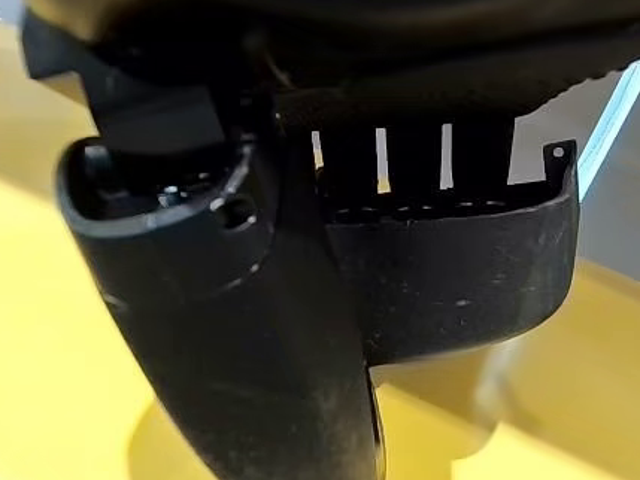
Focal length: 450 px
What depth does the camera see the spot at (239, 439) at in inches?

2.9

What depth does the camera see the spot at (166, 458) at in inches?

5.0

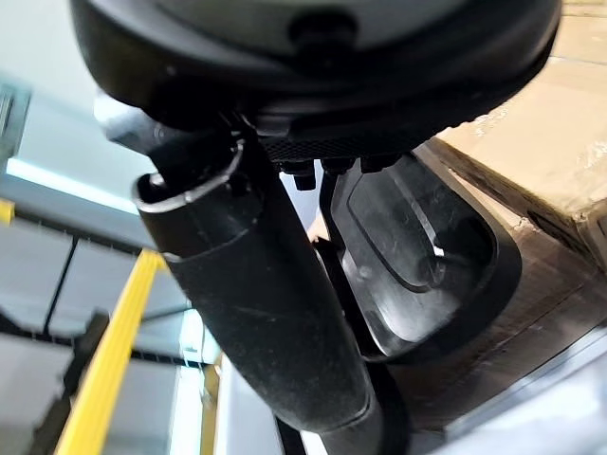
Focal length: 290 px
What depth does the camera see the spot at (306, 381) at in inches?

3.3

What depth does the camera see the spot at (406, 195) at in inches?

9.9

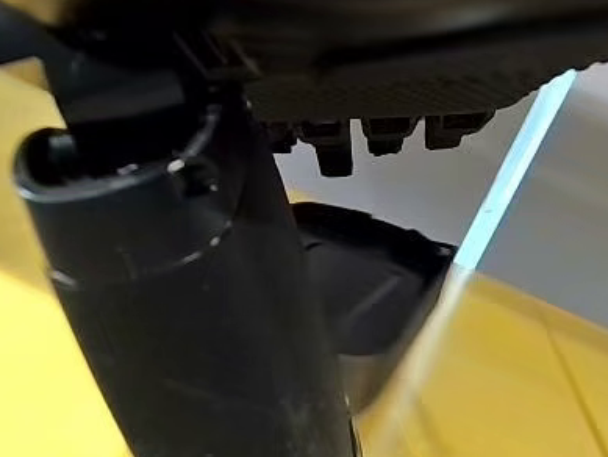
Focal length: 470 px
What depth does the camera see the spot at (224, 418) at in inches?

2.8

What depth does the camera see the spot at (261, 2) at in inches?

2.0

